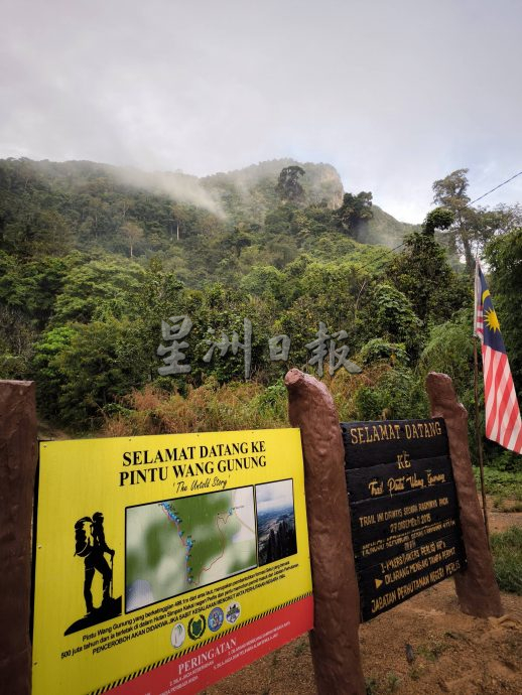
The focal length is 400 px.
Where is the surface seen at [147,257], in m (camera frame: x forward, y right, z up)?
(49.06, -13.98, 11.12)

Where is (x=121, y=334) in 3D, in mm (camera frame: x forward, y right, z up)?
(19031, -6675, 602)

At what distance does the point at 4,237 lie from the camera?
3012 centimetres

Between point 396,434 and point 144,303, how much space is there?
16.9 metres

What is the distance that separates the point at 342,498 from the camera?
2.35 metres

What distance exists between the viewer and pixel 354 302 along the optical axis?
756 inches

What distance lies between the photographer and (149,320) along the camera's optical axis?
17.7 m

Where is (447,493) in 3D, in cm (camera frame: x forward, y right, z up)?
(325, 153, -119)

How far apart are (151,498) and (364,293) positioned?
19337 mm

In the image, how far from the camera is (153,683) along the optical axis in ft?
5.19

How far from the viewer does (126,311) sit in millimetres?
22859

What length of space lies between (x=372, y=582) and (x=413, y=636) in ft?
3.15

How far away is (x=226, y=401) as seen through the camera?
12125 millimetres

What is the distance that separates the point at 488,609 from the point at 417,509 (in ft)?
3.79

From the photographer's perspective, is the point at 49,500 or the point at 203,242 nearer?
the point at 49,500

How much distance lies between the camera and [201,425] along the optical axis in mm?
11086

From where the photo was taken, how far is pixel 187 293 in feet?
65.4

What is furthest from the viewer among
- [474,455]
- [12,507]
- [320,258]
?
[320,258]

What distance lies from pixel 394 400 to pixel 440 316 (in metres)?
8.33

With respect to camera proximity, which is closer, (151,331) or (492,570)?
(492,570)

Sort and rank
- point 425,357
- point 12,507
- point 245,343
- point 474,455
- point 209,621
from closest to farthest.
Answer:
point 12,507
point 209,621
point 474,455
point 425,357
point 245,343

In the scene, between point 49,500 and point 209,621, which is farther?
point 209,621

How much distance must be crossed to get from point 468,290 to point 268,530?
17.3 m
